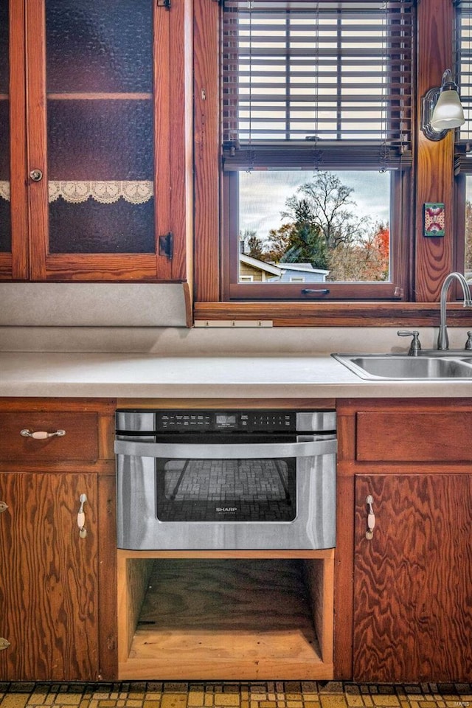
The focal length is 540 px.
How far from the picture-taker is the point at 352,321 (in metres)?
2.07

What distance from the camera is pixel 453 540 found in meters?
1.50

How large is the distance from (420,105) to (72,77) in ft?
4.24

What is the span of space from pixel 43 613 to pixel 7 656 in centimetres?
16

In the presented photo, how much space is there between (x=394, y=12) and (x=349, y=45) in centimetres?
21

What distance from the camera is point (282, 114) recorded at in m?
2.13

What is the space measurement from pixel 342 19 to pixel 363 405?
5.13ft

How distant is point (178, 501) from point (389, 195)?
58.1 inches

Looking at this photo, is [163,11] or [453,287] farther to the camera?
[453,287]

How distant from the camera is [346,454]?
1496 millimetres

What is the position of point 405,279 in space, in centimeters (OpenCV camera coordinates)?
(68, -30, 215)

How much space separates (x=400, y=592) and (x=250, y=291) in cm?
121

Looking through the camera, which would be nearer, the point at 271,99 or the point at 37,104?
the point at 37,104

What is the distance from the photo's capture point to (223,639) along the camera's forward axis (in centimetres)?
159

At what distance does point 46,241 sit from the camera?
1.75 meters

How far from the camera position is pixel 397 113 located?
2.15 m

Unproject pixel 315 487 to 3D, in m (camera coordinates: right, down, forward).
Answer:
(0.22, 0.37, 1.47)

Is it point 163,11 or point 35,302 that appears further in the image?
point 35,302

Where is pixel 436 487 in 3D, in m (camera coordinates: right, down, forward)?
(0.56, 0.37, 1.49)

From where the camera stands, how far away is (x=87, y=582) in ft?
4.95

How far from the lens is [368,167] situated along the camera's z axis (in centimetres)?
213
